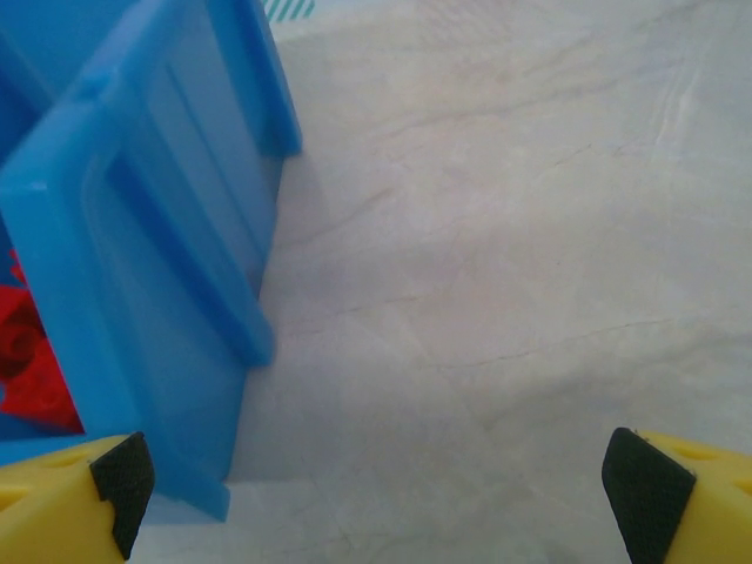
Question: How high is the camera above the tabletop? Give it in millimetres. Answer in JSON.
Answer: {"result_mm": 151}

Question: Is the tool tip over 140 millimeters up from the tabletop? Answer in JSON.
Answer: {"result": false}

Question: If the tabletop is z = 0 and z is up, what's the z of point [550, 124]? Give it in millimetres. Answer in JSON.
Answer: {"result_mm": 0}

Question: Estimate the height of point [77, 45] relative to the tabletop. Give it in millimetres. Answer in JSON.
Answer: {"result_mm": 71}

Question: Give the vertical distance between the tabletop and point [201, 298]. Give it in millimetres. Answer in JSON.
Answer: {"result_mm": 52}

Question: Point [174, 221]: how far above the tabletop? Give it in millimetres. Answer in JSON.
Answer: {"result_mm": 79}

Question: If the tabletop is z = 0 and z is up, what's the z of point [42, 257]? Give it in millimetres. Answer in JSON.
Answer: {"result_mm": 100}

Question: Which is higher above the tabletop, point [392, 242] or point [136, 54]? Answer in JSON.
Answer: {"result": "point [136, 54]"}

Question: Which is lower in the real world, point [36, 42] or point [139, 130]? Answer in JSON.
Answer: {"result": "point [36, 42]"}

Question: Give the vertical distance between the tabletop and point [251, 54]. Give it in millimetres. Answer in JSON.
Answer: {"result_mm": 64}

